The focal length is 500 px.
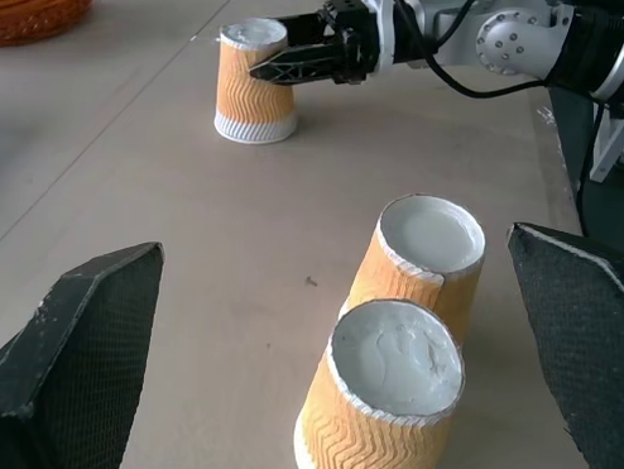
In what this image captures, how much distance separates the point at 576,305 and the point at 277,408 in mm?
206

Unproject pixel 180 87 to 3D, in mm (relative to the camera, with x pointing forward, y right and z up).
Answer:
(478, -128, 143)

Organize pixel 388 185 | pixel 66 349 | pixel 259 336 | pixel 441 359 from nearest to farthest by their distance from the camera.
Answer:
pixel 66 349
pixel 441 359
pixel 259 336
pixel 388 185

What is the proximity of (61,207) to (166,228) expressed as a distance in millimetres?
82

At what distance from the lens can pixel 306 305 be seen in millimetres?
309

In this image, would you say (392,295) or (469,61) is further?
(469,61)

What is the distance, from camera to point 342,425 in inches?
7.47

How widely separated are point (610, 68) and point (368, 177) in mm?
194

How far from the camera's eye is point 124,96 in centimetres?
46.1

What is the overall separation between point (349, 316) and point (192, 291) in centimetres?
14.1

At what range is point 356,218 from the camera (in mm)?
367

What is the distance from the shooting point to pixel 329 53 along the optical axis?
15.00 inches

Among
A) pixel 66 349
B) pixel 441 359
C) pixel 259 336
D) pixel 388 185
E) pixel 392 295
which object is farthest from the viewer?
pixel 388 185

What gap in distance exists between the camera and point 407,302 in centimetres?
21.2

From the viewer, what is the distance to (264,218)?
362mm

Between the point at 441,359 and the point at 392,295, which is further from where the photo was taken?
the point at 392,295

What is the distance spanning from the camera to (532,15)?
1.203 feet

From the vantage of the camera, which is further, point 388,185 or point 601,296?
point 388,185

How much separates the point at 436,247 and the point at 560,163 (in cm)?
24.8

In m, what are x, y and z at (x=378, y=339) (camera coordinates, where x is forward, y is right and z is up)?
(0.199, 0.026, -0.042)

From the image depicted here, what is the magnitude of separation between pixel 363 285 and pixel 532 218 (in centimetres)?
18.8

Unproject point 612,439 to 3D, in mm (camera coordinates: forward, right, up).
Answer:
(73, 43, -29)

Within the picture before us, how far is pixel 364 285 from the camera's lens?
25.7 centimetres
